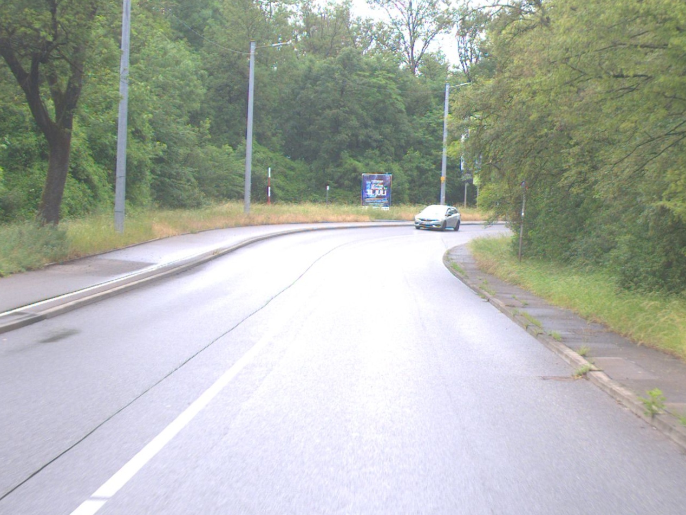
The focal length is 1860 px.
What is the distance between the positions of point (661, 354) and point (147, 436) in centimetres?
1079

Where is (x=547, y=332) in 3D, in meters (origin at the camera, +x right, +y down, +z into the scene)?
(3.14, 1.14, 28.41)

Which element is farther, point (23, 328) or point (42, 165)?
point (42, 165)

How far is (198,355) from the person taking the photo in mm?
22152

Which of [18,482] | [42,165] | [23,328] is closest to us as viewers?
[18,482]

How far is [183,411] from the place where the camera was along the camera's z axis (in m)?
15.8

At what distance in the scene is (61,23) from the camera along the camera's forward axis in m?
43.8

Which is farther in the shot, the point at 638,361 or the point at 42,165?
the point at 42,165

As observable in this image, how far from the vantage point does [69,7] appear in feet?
146

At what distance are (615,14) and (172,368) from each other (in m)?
9.22

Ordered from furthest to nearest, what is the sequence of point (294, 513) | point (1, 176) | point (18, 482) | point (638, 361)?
point (1, 176), point (638, 361), point (18, 482), point (294, 513)

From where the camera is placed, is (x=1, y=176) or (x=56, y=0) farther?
(x=1, y=176)

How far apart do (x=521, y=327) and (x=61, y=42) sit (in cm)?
1913

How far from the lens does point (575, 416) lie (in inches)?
652

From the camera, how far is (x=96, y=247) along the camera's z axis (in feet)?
163

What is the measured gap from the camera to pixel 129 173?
74090mm

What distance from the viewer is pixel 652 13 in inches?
994

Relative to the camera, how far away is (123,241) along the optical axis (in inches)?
2166

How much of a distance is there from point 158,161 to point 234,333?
49.3 m

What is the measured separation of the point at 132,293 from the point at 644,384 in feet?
60.7

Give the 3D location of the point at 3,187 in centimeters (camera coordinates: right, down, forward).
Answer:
(-1088, -221, 5992)

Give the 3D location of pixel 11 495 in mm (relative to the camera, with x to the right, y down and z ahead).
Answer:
(-1940, 1381, 10910)

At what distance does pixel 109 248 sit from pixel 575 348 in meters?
29.5
